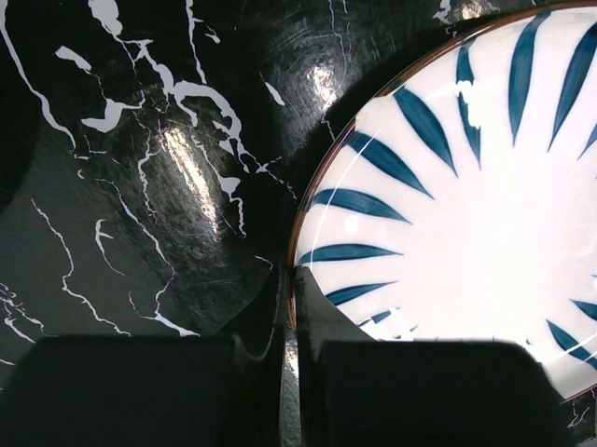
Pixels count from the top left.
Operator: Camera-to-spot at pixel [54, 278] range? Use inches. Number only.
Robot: 6.2
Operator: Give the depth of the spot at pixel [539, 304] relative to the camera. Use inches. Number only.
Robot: 7.2
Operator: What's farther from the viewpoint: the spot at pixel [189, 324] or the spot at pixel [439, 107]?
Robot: spot at pixel [189, 324]
